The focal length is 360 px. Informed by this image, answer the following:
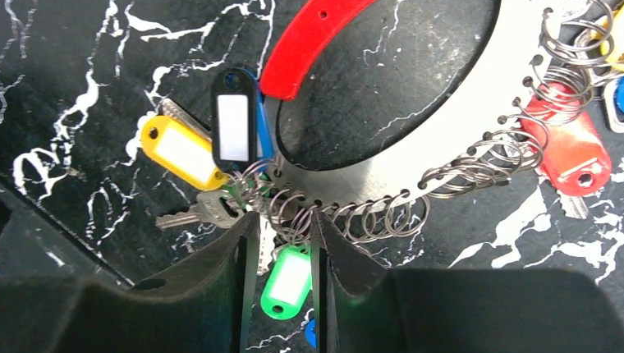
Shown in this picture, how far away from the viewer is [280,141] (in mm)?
168

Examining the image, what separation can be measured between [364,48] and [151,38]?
0.098 meters

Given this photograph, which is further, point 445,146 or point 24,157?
point 24,157

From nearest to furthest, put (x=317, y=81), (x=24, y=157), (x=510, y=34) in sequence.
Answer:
1. (x=510, y=34)
2. (x=317, y=81)
3. (x=24, y=157)

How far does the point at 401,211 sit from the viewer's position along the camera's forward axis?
0.556ft

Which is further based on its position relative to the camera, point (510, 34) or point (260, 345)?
point (260, 345)

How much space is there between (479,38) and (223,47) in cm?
10.7

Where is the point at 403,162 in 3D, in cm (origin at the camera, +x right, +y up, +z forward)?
(4.0, 0.6, 15.9)

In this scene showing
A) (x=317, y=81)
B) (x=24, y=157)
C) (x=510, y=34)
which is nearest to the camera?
(x=510, y=34)

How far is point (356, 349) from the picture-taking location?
0.191 feet

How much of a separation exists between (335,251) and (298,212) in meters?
0.080

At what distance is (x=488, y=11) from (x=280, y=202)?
0.119m

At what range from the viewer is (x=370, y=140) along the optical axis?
0.161 m

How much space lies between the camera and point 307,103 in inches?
6.32

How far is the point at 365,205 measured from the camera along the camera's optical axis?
17.0 cm

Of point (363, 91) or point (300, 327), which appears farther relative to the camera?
point (300, 327)

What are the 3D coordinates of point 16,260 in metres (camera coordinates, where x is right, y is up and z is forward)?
(-0.194, -0.055, 0.225)

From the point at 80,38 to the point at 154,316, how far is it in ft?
0.574

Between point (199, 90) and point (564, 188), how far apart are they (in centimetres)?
16.6

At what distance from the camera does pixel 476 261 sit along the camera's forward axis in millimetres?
171

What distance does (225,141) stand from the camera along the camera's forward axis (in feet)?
0.531

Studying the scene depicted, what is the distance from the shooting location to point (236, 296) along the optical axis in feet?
0.329

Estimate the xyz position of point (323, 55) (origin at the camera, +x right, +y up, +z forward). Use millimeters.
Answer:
(5, 52, 153)
